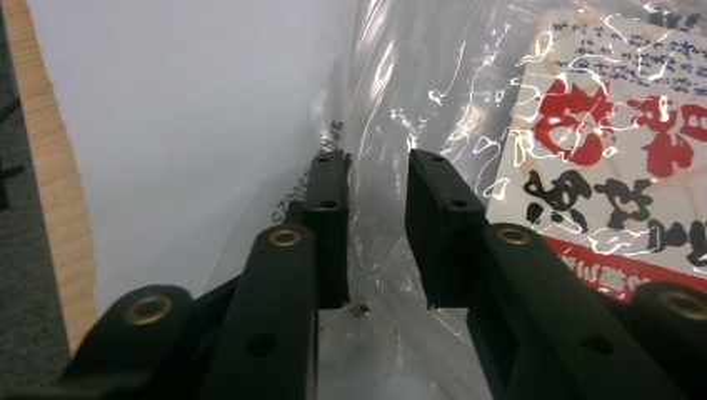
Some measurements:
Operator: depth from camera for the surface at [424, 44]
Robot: 11.9 centimeters
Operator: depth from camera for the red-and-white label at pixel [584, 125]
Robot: 10.9 centimeters
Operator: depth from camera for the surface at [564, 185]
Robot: 10.3 centimeters
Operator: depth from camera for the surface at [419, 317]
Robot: 8.9 centimeters
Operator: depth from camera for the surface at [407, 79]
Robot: 11.3 centimeters
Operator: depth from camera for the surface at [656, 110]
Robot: 10.8 centimeters
